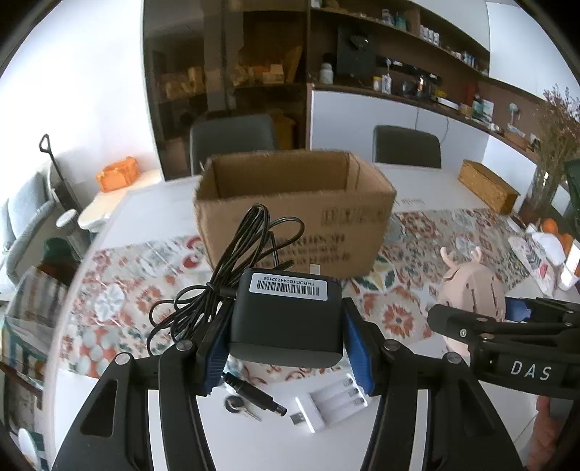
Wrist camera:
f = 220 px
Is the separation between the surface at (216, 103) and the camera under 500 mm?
no
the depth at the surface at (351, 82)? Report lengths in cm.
111.1 cm
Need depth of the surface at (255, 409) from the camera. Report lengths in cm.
19.6 cm
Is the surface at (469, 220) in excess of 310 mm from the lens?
yes
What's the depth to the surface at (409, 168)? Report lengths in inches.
27.7 in
